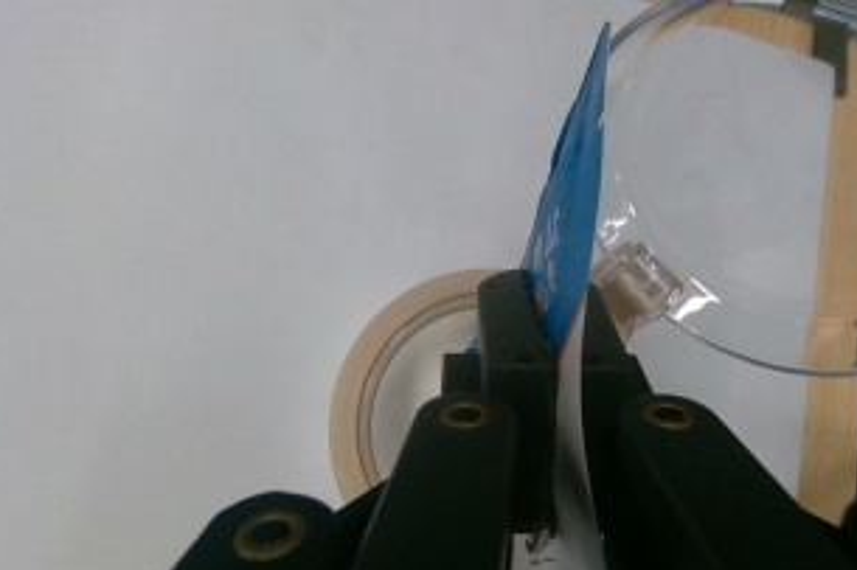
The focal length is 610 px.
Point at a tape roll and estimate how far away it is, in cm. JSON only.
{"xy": [422, 329], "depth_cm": 15.3}
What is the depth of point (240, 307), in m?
0.233
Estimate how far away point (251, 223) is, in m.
0.239
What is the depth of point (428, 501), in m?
0.063
